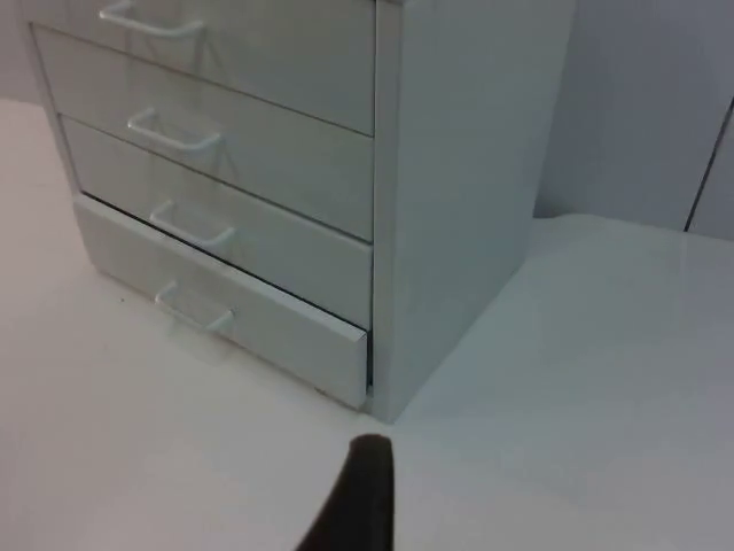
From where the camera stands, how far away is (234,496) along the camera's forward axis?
1.683 ft

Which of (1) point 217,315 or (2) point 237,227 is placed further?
(1) point 217,315

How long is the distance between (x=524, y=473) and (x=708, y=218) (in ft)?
1.33

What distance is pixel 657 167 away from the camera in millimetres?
746

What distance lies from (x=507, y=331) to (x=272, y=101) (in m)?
0.33

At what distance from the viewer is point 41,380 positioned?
599mm

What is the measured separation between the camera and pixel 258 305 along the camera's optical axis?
552mm

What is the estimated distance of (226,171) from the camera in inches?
19.45

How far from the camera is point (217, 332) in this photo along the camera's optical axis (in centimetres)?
64.2

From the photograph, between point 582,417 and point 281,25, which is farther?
point 582,417

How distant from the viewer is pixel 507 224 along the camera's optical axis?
0.63 m

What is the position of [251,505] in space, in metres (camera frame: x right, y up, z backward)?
(-0.082, -0.152, -0.507)

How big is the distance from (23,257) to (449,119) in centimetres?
50.7

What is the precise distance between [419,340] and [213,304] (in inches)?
7.08

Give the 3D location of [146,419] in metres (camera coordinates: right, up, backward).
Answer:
(-0.177, -0.100, -0.567)

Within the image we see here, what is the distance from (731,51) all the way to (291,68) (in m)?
0.46

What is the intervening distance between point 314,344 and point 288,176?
0.457 feet

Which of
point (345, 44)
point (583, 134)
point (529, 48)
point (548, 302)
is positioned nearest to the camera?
point (345, 44)

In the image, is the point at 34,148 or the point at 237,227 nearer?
the point at 237,227

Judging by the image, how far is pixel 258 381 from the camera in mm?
599

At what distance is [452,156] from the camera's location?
464 millimetres

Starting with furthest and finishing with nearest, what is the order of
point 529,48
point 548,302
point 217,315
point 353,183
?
point 548,302 → point 217,315 → point 529,48 → point 353,183

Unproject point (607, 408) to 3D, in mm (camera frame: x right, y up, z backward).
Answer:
(200, -93, -583)
